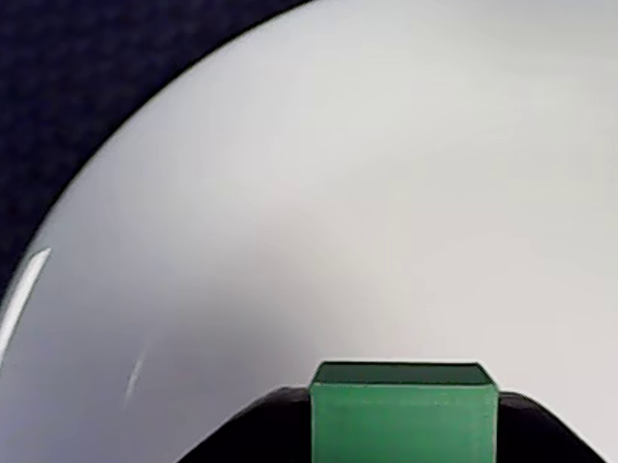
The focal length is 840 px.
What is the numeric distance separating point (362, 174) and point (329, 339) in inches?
1.53

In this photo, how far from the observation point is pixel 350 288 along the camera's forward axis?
0.19 m

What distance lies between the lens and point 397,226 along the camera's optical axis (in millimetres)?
194

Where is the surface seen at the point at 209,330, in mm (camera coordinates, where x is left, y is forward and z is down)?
(23, 194, 23)

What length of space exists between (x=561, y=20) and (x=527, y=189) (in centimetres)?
4.2

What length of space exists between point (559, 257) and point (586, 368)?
2.7 centimetres

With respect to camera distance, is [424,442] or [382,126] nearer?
[424,442]

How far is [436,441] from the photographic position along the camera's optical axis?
100mm

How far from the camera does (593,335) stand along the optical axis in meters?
0.18

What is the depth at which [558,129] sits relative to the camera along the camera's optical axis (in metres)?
0.19

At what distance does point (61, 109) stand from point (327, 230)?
0.08m

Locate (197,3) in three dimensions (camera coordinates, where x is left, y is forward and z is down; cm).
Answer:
(3.0, 21.2, -6.0)

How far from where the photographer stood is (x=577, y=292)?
0.602ft

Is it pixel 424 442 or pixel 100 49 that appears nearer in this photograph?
pixel 424 442

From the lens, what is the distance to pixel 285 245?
0.638 ft

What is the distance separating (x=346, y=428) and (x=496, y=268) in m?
0.10

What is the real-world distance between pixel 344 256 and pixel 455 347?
0.03 metres

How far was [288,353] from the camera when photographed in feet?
0.63

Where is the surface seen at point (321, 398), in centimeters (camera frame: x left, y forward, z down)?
(-0.1, 10.2, 2.1)

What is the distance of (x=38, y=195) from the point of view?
0.20 m

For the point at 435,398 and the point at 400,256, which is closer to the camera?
the point at 435,398
